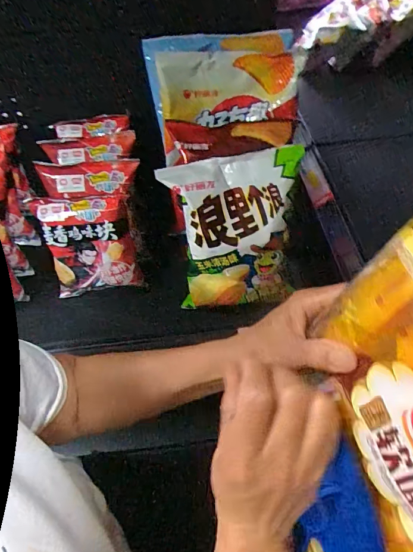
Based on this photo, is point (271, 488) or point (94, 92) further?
point (94, 92)

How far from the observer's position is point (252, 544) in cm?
26.4

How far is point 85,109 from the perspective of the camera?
2.057ft

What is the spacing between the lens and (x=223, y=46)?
539 millimetres

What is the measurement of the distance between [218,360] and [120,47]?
456 millimetres

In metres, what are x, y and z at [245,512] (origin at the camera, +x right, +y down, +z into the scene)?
(0.027, 0.161, 0.262)

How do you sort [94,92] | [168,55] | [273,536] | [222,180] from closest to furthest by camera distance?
[273,536], [222,180], [168,55], [94,92]

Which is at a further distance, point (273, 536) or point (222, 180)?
point (222, 180)

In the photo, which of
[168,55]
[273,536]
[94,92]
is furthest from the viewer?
[94,92]

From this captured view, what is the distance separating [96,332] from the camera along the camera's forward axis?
2.002ft

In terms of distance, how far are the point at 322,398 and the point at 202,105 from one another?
18.23 inches

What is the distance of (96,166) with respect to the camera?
533mm

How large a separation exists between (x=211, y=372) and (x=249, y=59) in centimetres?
42.4

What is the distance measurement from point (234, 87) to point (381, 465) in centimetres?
50.1

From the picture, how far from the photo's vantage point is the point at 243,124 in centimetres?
49.4

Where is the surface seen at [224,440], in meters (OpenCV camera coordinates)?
(0.012, 0.113, 0.265)

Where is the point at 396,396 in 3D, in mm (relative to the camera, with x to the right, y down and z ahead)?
(111, 71, 225)

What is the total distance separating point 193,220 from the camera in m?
0.458

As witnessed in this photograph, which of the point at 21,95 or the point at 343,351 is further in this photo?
the point at 21,95

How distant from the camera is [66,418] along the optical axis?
406 mm

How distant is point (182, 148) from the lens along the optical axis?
1.632ft

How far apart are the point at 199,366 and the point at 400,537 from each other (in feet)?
0.656

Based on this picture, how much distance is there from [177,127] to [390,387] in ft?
1.324
